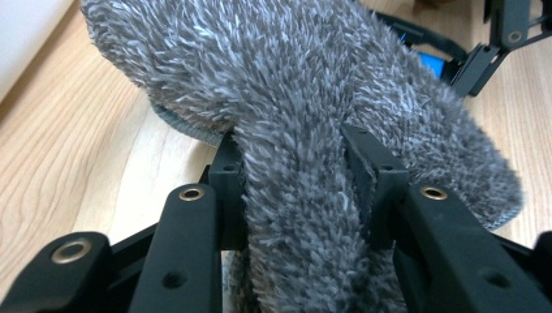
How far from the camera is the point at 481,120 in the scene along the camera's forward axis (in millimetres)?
171

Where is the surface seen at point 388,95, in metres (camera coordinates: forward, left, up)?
(0.110, -0.044, 0.024)

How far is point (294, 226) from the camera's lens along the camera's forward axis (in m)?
0.077

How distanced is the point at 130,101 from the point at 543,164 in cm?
23.7

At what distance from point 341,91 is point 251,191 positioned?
2.06 inches

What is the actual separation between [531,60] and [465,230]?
21.7 centimetres

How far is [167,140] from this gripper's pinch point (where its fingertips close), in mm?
80

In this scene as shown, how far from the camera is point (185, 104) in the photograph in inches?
3.71

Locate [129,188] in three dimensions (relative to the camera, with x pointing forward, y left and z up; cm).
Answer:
(13.7, 7.1, -1.5)

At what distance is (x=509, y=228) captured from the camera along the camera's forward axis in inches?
5.31

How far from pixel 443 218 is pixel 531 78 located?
19.9cm

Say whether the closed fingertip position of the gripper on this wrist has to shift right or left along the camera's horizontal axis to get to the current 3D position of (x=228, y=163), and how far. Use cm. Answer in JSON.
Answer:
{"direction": "left", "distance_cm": 2.4}

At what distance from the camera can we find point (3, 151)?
0.142 m

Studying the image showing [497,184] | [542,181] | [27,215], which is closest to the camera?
[497,184]

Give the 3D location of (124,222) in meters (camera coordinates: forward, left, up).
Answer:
(0.128, 0.069, -0.030)

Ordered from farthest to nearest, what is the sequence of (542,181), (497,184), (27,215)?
1. (542,181)
2. (27,215)
3. (497,184)

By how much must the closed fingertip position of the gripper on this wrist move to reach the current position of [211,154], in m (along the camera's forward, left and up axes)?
(0.038, 0.044, 0.003)

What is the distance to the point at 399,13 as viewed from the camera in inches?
8.65

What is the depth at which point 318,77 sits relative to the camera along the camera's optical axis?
100 mm

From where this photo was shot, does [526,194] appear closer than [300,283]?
No

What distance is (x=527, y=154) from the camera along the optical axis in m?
0.160

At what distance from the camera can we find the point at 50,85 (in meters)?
0.166

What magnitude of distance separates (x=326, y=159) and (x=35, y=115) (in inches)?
6.48

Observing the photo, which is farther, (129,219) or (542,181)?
(542,181)

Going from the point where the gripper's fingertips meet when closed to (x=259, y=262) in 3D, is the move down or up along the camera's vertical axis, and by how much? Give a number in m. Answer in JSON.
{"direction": "down", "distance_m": 0.027}

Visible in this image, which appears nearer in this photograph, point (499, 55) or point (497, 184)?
point (497, 184)

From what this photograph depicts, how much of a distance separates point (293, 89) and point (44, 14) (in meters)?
0.177
